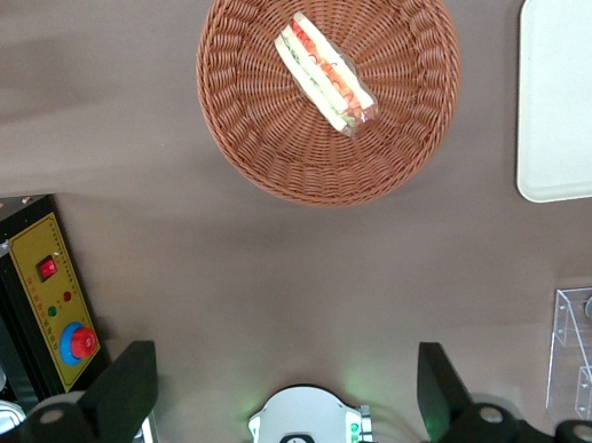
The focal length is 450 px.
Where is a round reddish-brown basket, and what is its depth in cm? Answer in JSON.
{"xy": [250, 136], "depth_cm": 55.2}
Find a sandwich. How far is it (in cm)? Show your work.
Location: (323, 76)
Endpoints: (304, 91), (342, 58)
Size in pixels = sqrt((342 - 304)**2 + (91 - 58)**2) = 50 px
Actual size ~ 5.1 cm
Distance = focal length * actual size / size in pixels = 450 * 5.1 / 50 = 45.9 cm
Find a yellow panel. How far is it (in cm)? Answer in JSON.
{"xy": [52, 292], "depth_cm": 59.1}
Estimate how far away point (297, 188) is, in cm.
55.0
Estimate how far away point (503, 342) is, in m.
0.682
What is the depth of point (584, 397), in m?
0.705
